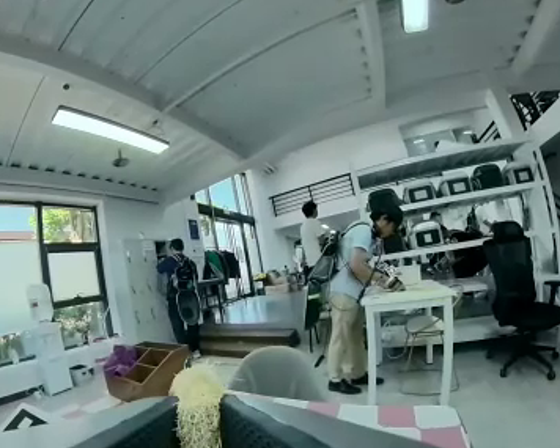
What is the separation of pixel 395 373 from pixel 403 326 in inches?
23.36

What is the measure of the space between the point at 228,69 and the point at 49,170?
104.46 inches

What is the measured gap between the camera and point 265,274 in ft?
19.88

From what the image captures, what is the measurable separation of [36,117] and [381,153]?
780.0 cm

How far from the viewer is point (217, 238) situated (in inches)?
215.85

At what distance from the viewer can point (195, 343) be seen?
118.06 inches

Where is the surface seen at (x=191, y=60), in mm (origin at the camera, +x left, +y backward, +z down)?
(653, -1847, -1449)

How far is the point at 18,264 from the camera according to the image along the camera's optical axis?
1847 millimetres

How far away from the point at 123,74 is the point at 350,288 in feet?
8.37

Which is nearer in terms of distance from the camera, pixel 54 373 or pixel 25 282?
pixel 54 373

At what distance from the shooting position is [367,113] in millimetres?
2980

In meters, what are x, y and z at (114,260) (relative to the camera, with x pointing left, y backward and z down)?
(2.465, -2.973, 0.463)

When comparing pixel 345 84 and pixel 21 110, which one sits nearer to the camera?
pixel 21 110

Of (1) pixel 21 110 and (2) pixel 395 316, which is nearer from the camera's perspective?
(1) pixel 21 110

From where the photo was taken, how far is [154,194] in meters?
4.04

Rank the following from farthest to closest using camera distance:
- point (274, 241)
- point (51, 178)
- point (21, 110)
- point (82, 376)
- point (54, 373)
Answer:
point (274, 241) → point (51, 178) → point (82, 376) → point (54, 373) → point (21, 110)

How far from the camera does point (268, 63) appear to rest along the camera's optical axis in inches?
85.42

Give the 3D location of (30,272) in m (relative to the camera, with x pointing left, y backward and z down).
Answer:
(3.224, -1.978, 0.478)

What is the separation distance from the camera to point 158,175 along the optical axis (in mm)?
3630

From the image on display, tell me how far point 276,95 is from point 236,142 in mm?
943

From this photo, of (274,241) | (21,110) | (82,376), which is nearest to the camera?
(21,110)

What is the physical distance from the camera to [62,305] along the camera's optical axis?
7.449 feet

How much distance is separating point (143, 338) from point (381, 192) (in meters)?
3.51
